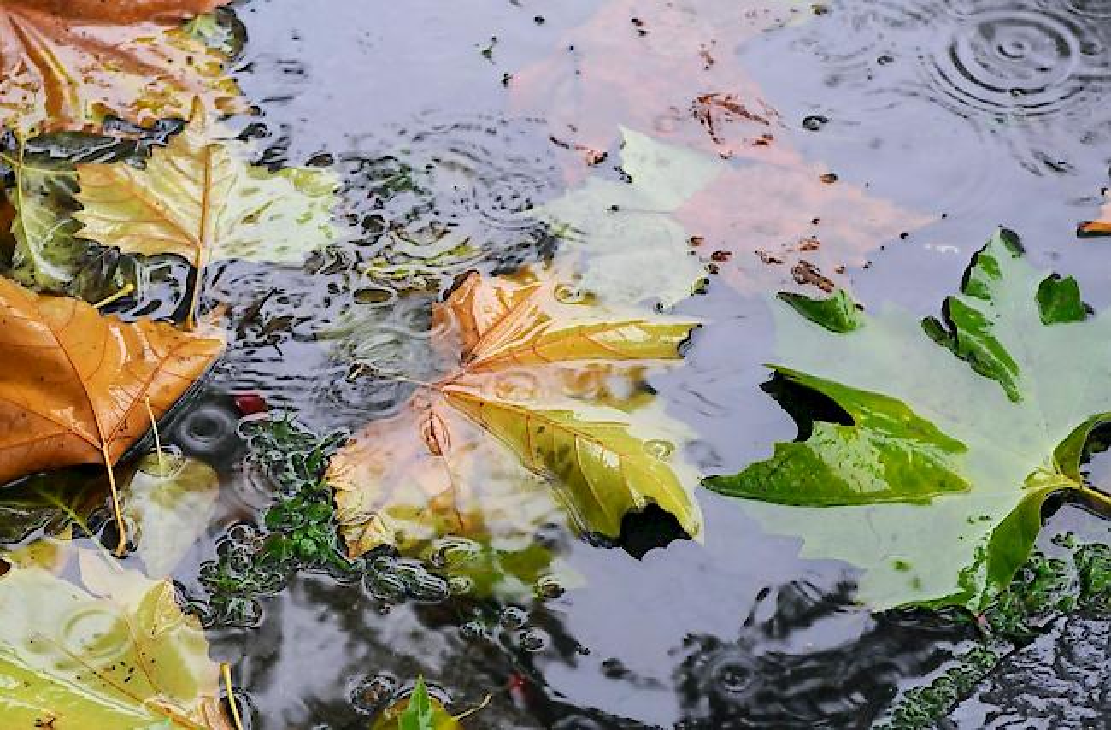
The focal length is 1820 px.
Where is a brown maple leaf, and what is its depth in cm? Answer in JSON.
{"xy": [520, 424], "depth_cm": 73.3}
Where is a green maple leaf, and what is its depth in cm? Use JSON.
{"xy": [935, 429], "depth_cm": 70.9}
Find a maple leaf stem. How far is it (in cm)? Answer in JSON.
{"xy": [115, 501], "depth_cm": 72.1}
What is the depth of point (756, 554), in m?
0.715
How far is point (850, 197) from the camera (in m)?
0.828
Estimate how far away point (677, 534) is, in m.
0.721
